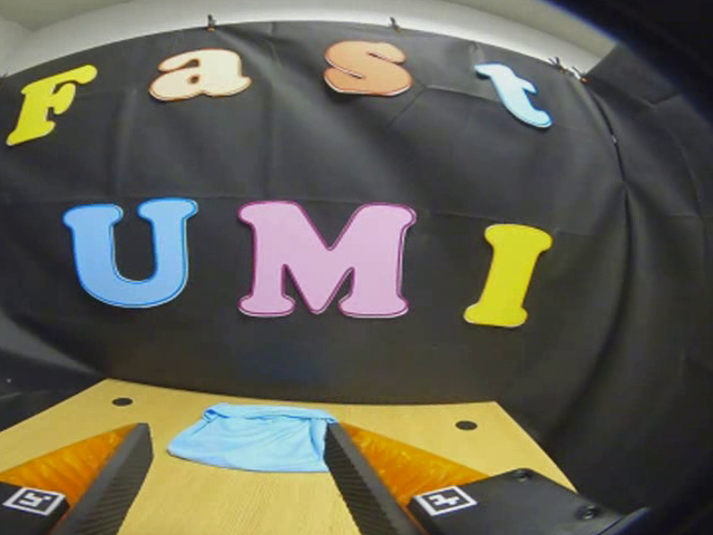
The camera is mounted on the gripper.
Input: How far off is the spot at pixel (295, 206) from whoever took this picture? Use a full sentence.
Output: Seen from the camera, the spot at pixel (295, 206) lies at a depth of 63.2 cm.
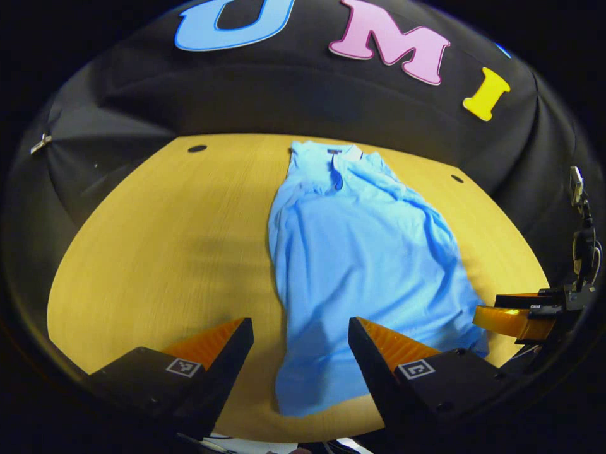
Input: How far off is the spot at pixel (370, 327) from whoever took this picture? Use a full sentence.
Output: Seen from the camera, the spot at pixel (370, 327) lies at a depth of 11.9 cm.
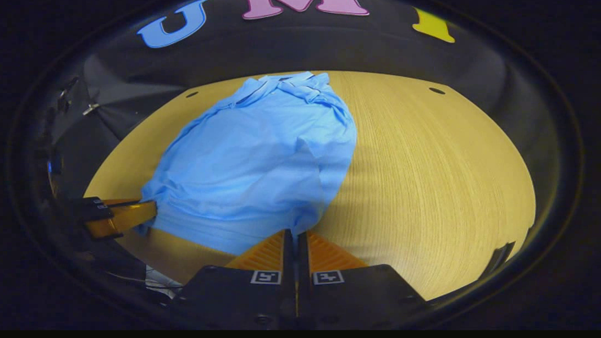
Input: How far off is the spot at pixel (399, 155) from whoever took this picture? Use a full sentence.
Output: Seen from the camera, the spot at pixel (399, 155) lies at a depth of 20.6 cm.
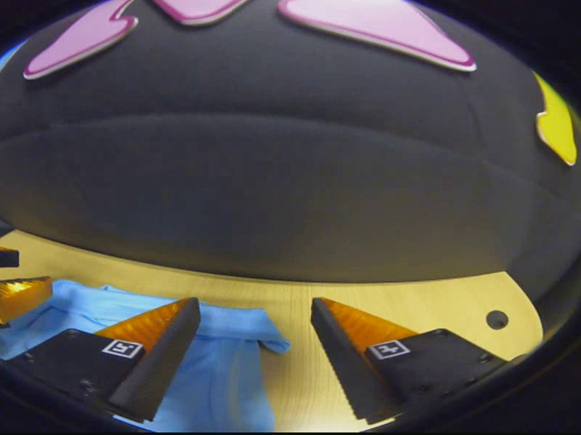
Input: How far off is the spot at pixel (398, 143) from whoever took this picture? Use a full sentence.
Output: Seen from the camera, the spot at pixel (398, 143) lies at a depth of 15.9 cm.
